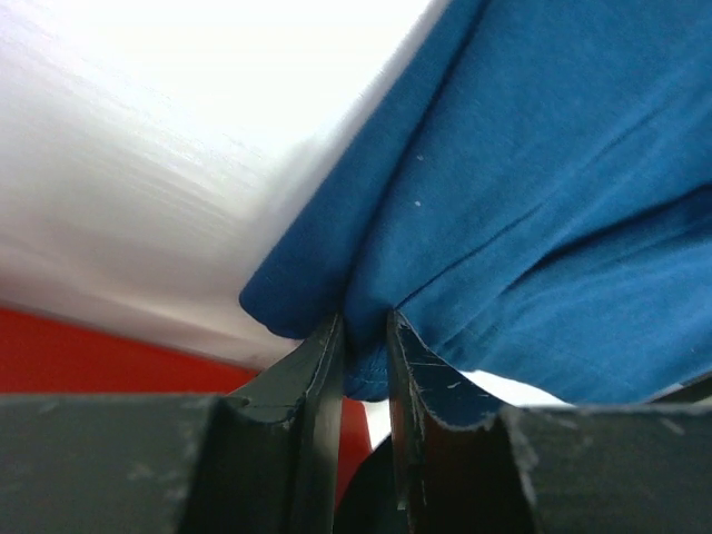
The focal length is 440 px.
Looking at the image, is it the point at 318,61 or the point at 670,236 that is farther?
the point at 670,236

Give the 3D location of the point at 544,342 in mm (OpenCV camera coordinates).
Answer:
(78, 32, 185)

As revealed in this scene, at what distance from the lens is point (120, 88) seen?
9.6 centimetres

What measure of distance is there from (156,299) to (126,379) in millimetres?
31

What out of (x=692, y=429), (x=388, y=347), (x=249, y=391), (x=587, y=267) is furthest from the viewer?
(x=587, y=267)

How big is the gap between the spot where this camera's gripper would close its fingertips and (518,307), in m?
0.06

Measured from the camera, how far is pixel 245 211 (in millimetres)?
125

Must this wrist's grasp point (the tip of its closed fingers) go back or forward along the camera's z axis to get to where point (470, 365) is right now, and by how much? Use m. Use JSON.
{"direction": "forward", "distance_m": 0.030}

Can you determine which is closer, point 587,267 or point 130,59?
point 130,59

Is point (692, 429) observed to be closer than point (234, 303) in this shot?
Yes

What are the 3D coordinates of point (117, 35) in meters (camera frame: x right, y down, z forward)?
(-0.050, -0.048, 0.089)

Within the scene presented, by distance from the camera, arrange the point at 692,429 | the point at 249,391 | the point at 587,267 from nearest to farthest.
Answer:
the point at 692,429, the point at 249,391, the point at 587,267

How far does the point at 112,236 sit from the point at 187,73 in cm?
5.7

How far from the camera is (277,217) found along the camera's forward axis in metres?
0.13

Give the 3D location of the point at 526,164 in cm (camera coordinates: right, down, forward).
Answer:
(4.3, -2.7, 11.3)

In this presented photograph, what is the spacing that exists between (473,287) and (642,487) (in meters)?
0.12

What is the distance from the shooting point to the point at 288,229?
0.422ft

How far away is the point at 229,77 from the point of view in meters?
0.10

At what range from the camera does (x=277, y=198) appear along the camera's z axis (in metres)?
0.12

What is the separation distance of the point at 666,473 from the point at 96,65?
0.12 metres

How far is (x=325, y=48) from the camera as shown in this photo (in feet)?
0.31

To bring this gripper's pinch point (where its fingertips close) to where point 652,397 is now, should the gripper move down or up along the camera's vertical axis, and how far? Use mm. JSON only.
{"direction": "down", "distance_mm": 51}

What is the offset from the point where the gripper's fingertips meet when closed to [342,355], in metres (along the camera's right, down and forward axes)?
(-0.007, 0.006, -0.023)

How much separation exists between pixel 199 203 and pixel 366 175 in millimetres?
48

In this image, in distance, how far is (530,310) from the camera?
16.4 cm

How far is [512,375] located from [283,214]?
0.14m

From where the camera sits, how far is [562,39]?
9.1 centimetres
